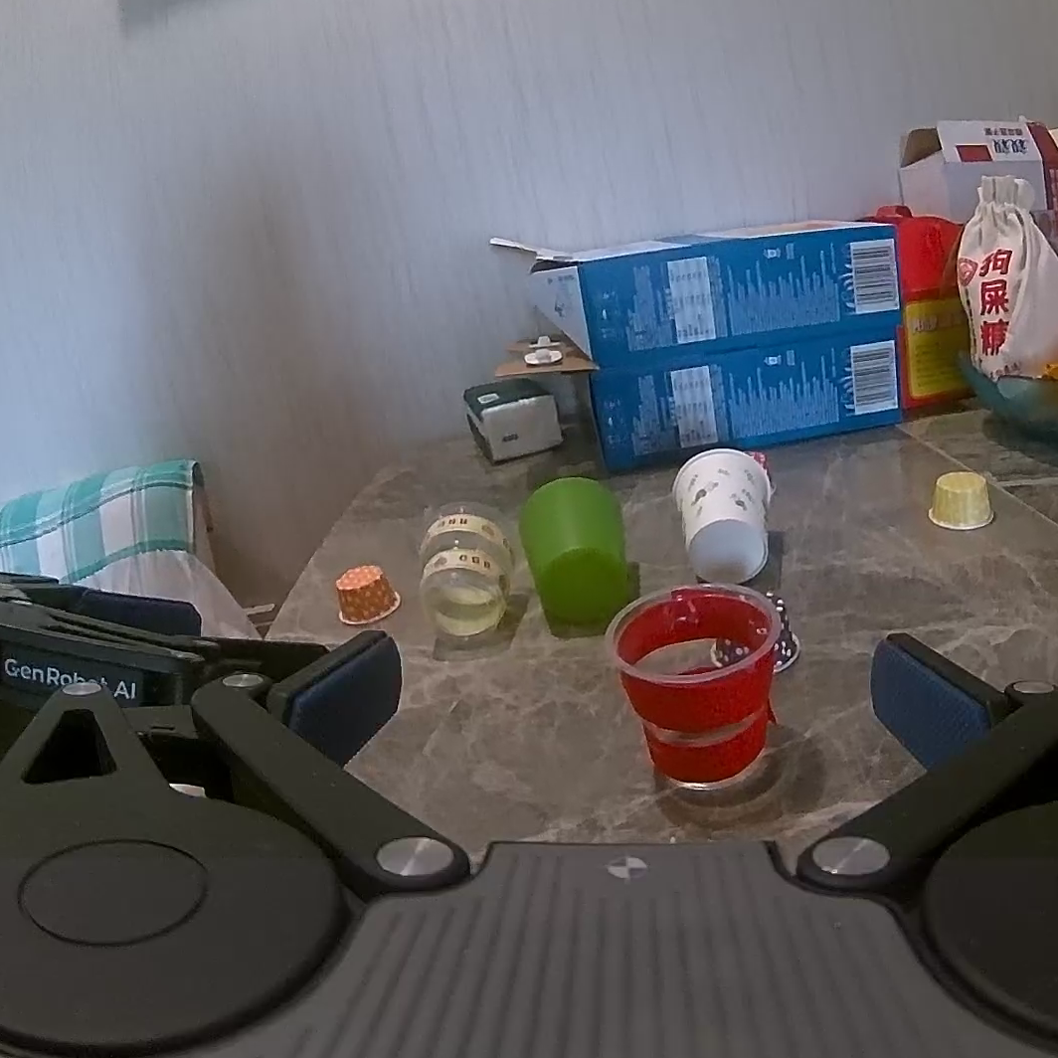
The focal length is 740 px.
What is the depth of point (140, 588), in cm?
77.8
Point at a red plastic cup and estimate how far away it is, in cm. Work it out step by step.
Pixel: (704, 713)
Opposite edges: (634, 709), (776, 652)
Apparent span = √((776 - 634)² + (709 - 652)²) = 153 px
True span ≈ 6.0 cm
Depth = focal length × true span / apparent span = 740 × 6.0 / 153 = 29.0 cm
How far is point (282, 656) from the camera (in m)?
0.180
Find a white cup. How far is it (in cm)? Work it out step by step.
Pixel: (721, 488)
Opposite edges: (681, 517), (767, 517)
Apparent span = 767 - 681 = 86 px
True span ≈ 5.4 cm
Depth = focal length × true span / apparent span = 740 × 5.4 / 86 = 46.5 cm
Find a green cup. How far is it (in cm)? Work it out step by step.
Pixel: (572, 524)
Opposite edges: (566, 478), (583, 627)
Apparent span = √((583 - 566)² + (627 - 478)²) = 150 px
True span ≈ 9.8 cm
Depth = focal length × true span / apparent span = 740 × 9.8 / 150 = 48.3 cm
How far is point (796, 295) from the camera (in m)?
0.658
